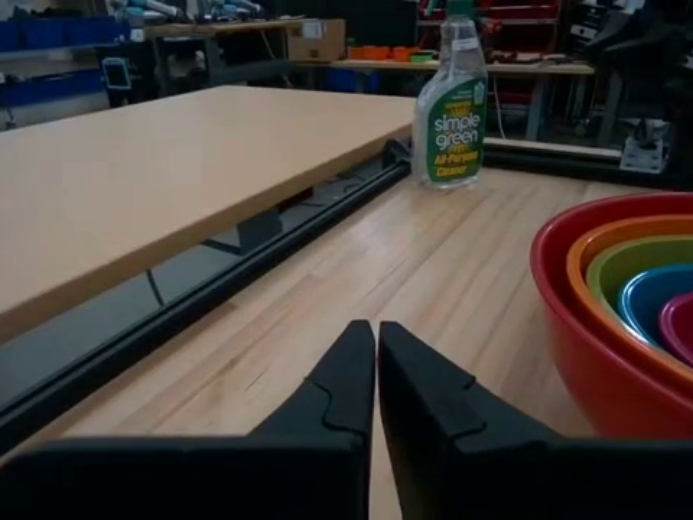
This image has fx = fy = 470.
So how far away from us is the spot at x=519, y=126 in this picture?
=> around 3.381 meters
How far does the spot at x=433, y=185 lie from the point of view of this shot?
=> around 0.656 meters
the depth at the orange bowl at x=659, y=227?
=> around 0.320 meters
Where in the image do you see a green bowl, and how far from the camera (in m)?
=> x=657, y=263, 0.315 meters
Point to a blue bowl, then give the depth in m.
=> x=686, y=289, 0.300 meters
